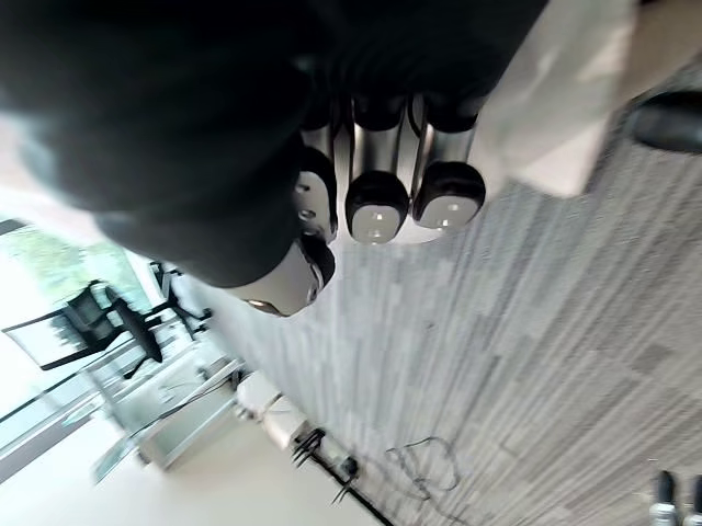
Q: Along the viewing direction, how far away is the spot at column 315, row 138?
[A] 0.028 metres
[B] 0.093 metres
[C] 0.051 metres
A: B
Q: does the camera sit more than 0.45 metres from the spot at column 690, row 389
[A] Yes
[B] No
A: A
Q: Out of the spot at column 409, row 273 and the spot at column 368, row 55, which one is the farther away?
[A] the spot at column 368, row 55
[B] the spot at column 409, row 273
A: B
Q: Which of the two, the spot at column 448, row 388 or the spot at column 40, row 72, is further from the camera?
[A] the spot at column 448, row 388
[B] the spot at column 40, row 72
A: A
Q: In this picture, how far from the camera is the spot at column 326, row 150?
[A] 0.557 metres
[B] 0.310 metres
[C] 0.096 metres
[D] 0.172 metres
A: C
